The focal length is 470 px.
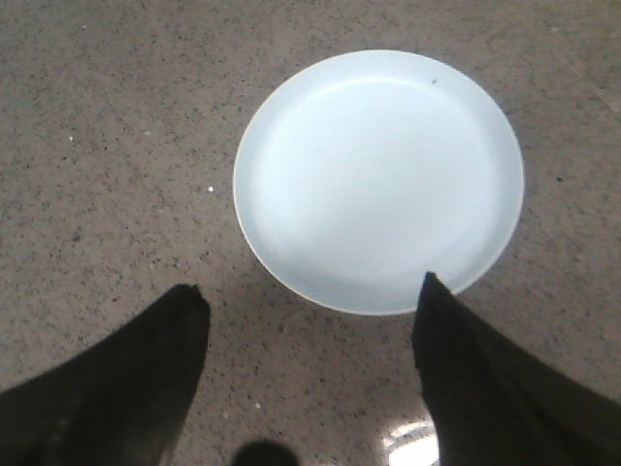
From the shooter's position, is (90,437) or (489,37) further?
(489,37)

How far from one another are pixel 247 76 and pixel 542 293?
0.832 ft

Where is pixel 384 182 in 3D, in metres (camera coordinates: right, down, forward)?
(0.050, -0.020, 0.322)

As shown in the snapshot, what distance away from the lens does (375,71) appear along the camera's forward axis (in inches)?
13.35

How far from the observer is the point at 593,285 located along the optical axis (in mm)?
292

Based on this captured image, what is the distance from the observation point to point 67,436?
64 millimetres

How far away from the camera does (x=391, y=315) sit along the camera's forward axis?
0.912 feet

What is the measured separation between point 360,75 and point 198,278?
18.1 centimetres

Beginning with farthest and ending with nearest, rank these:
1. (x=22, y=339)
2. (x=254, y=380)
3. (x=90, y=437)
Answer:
(x=22, y=339) → (x=254, y=380) → (x=90, y=437)

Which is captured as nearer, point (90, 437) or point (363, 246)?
point (90, 437)

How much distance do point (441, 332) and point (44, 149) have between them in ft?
1.155

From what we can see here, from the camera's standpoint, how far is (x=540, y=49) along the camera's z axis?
0.345 m

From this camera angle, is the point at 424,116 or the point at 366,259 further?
the point at 424,116

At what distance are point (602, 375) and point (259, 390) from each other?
20.0cm

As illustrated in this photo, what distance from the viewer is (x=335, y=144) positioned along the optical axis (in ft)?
1.096

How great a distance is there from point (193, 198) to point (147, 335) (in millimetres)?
254

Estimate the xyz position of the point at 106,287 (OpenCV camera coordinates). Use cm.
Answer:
(-13.7, 5.1, 32.1)

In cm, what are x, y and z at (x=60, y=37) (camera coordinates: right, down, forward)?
(-20.5, -14.2, 39.2)

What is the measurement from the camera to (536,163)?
319 mm

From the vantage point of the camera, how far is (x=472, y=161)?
32.0 cm

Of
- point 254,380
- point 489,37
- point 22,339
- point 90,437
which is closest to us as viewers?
point 90,437

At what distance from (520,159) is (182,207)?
22.6 centimetres

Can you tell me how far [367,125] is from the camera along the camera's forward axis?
33.6cm
